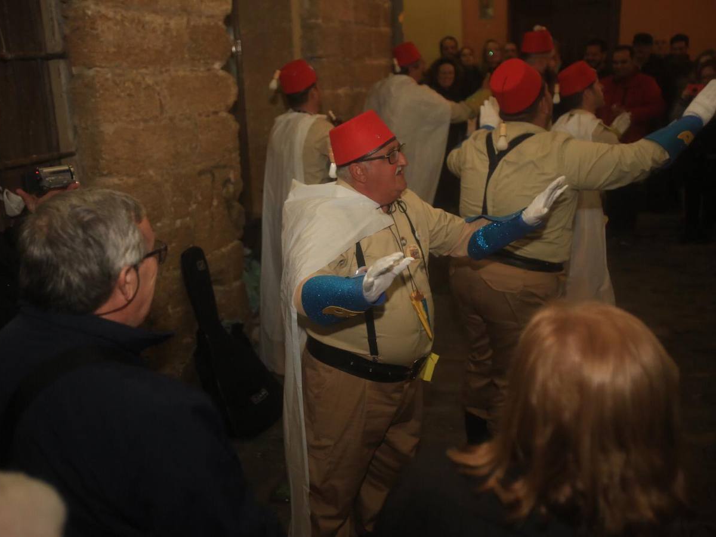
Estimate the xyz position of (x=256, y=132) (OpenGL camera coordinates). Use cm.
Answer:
(-86, 115, -569)

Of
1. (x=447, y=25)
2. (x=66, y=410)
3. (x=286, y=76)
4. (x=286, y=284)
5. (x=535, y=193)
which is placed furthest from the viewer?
(x=447, y=25)

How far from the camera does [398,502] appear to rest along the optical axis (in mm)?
1482

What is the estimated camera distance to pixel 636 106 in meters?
7.29

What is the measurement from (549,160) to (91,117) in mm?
2189

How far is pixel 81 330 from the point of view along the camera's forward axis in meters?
1.50

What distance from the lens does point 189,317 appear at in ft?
13.1

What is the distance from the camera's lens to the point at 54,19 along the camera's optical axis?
10.5 feet

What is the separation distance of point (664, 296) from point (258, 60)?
3952 mm

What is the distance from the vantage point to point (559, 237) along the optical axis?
3220mm

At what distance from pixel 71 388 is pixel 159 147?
2.43 meters

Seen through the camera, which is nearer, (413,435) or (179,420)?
(179,420)

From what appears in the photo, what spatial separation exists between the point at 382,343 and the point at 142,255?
110 cm

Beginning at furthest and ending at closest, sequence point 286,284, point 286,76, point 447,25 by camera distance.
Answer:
point 447,25
point 286,76
point 286,284

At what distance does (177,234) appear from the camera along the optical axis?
383 cm

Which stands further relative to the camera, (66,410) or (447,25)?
(447,25)

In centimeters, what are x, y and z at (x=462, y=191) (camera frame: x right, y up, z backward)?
(54, 40, -343)

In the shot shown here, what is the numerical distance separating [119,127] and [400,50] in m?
3.48

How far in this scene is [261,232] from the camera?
570cm

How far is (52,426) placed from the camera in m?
1.40

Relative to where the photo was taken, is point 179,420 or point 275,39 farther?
point 275,39

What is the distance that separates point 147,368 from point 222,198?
9.03 ft

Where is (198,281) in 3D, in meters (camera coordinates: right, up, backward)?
(-0.91, -0.07, -3.84)
